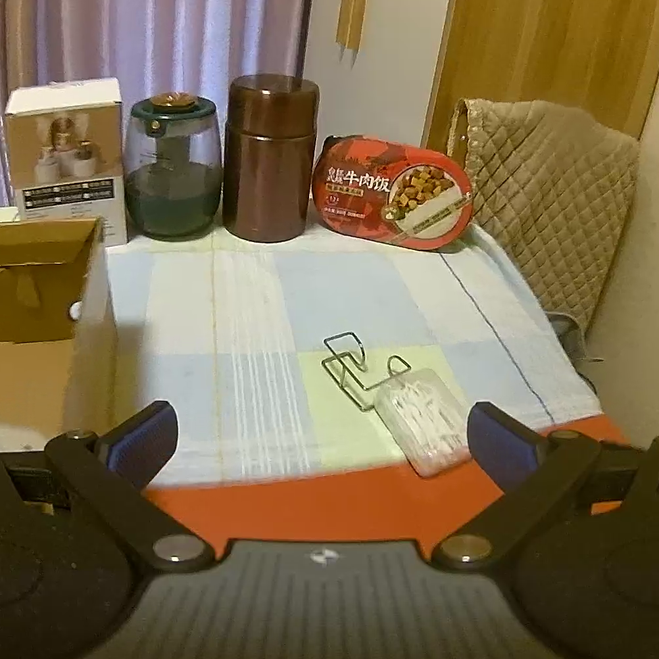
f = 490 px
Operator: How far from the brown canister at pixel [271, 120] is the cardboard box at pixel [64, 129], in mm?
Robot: ~236 mm
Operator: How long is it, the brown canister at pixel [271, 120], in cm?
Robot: ~21.0 cm
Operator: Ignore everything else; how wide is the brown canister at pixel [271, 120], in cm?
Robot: ~10.7 cm
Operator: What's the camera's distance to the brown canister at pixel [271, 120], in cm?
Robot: ~54.2 cm
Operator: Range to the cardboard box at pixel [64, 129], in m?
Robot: ~0.457 m
